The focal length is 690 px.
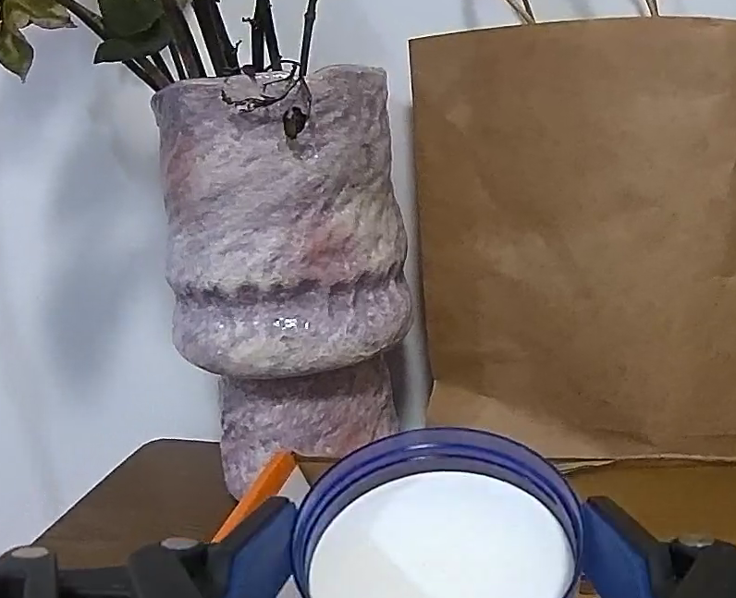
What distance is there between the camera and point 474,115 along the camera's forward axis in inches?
14.00

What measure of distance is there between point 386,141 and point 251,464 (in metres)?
0.187

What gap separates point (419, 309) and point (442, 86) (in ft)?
0.431

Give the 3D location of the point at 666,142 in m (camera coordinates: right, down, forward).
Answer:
(0.145, -0.079, 0.312)

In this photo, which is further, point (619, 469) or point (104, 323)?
point (104, 323)

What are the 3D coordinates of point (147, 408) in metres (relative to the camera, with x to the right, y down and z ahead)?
(-0.177, 0.084, 0.526)

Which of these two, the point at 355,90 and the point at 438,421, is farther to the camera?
the point at 438,421

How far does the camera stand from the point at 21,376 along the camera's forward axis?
563 millimetres

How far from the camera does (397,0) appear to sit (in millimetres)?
392

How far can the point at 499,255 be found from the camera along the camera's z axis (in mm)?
359

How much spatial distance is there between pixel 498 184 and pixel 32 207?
376 mm

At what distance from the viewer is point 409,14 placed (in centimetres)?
39.2

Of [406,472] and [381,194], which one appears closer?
[406,472]

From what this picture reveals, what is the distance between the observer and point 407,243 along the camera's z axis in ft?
1.309

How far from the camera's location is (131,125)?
0.467 metres

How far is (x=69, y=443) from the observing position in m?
0.566

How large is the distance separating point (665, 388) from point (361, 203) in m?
0.180

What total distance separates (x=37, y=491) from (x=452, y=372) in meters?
0.452

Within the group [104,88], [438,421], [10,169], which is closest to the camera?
[438,421]

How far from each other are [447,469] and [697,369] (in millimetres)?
225

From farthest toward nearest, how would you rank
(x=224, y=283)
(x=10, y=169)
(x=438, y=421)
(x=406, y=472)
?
(x=10, y=169) > (x=438, y=421) > (x=224, y=283) > (x=406, y=472)

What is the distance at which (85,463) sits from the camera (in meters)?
0.567

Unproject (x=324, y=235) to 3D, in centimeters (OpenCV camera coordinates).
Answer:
(-2.1, -3.0, 32.2)
